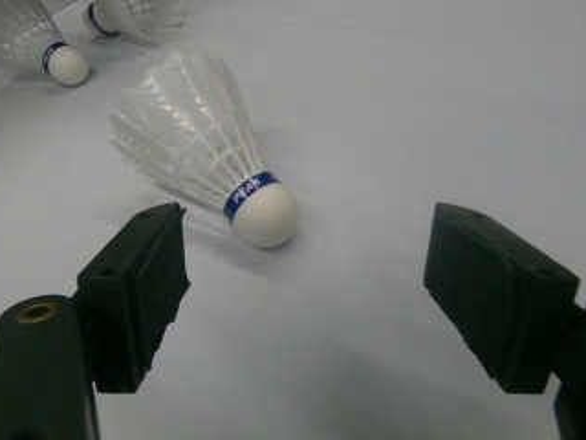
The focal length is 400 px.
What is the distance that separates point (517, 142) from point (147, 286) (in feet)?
0.573

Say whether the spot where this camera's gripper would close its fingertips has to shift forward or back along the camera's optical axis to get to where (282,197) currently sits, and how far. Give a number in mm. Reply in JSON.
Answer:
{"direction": "forward", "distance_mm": 35}

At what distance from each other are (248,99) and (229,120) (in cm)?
8.6

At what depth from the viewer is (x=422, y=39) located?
0.252m

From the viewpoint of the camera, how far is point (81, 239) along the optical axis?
17.8 centimetres

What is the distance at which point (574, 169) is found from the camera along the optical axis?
168 mm

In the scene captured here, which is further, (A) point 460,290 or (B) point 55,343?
(A) point 460,290

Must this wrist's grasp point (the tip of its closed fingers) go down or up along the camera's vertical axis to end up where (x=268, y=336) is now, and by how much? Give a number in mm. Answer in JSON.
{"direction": "down", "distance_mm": 34}

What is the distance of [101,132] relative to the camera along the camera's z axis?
233 millimetres

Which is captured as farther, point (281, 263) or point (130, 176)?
point (130, 176)

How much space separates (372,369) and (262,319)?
0.133 feet

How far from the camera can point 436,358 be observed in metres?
0.125

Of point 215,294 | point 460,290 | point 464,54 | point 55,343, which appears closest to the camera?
point 55,343

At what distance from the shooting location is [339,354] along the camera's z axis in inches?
5.11

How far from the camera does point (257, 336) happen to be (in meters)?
0.137

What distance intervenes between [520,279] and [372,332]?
69 millimetres

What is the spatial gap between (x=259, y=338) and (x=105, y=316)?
0.077 meters

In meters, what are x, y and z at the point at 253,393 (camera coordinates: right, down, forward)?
(-0.013, 0.055, 0.125)

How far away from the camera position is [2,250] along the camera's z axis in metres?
0.180

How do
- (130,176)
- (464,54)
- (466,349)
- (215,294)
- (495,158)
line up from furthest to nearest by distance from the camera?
(464,54) > (130,176) > (495,158) > (215,294) > (466,349)

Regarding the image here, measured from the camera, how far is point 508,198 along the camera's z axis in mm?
163

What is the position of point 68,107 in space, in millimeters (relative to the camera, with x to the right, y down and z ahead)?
(-151, -76, 259)

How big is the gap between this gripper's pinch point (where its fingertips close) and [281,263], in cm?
4.5

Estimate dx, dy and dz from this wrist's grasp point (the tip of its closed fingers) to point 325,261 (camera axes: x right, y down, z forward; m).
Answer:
(0.009, 0.009, 0.041)

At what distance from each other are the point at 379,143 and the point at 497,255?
4.93 inches

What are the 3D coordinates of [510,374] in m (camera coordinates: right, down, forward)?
(0.040, 0.028, 0.074)

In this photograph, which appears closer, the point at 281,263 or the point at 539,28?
the point at 281,263
